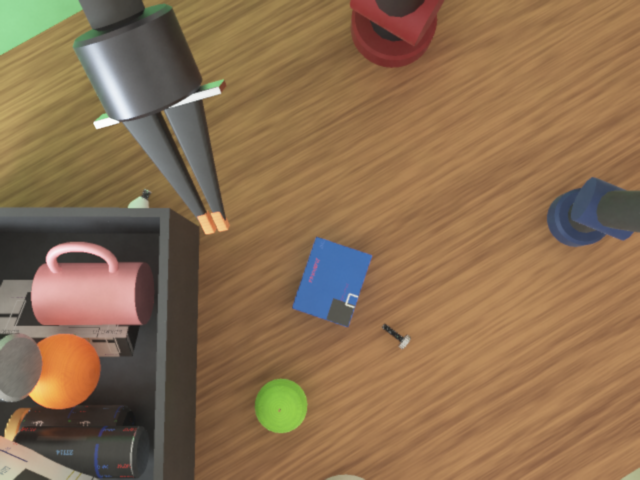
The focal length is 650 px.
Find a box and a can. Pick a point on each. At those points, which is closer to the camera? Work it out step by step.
Box: pixel (332, 281), depth ≈ 79.6 cm
Can: pixel (91, 448), depth ≈ 67.2 cm
Depths: 67.2 < 79.6
Answer: can
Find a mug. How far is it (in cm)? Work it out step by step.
Location: (92, 290)
Edges: (93, 244), (93, 324)
Size in pixels = 324 − 244 = 80 px
True size ≈ 9.0 cm
Depth = focal length × true size / size in pixels = 650 × 9.0 / 80 = 73.1 cm
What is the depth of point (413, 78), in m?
0.849
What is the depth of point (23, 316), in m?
0.753
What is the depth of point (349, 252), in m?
0.799
